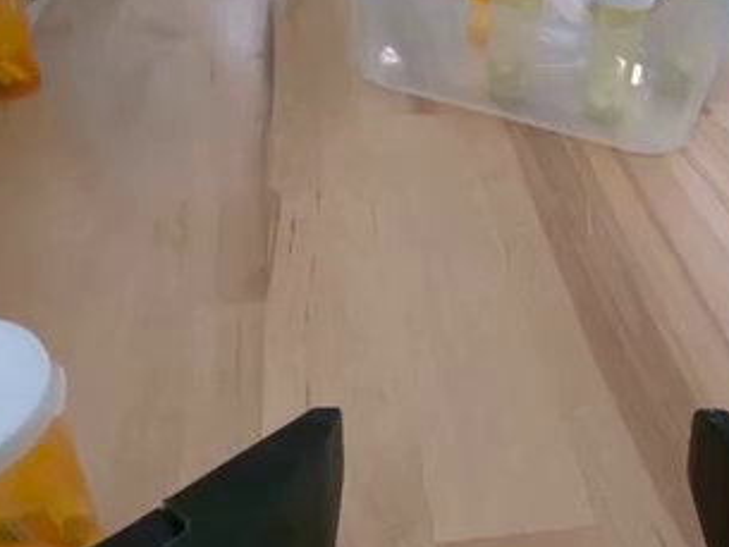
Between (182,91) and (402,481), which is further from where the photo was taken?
(182,91)

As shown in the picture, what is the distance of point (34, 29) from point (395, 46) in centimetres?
22.6

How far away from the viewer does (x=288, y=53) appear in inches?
18.29

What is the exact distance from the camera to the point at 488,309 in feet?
0.94

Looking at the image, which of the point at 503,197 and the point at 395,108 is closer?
the point at 503,197

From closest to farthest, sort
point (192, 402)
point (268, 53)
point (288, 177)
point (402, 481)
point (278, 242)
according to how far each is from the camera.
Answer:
1. point (402, 481)
2. point (192, 402)
3. point (278, 242)
4. point (288, 177)
5. point (268, 53)

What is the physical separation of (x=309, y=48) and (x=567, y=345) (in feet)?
0.90

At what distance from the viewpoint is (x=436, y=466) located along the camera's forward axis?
0.759 feet

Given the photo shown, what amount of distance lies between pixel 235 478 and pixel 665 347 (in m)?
0.22

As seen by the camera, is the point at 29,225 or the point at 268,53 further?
the point at 268,53

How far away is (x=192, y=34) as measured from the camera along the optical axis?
48.4 cm

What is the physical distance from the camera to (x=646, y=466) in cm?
22.9

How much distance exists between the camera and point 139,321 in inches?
11.19

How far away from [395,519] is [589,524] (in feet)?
0.18

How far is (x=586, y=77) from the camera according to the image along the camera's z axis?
0.37m

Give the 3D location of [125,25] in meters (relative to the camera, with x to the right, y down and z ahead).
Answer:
(-0.143, -0.151, 0.495)

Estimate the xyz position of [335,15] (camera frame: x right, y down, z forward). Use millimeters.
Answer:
(-17, -167, 514)

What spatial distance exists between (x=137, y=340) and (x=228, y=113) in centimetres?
16.6

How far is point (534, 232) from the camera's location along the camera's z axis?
32.5 cm

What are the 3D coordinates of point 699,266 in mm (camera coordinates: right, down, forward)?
(138, -3, 307)

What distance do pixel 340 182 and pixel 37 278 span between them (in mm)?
130

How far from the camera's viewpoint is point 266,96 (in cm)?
42.0

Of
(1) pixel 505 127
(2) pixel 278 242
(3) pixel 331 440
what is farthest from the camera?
(1) pixel 505 127
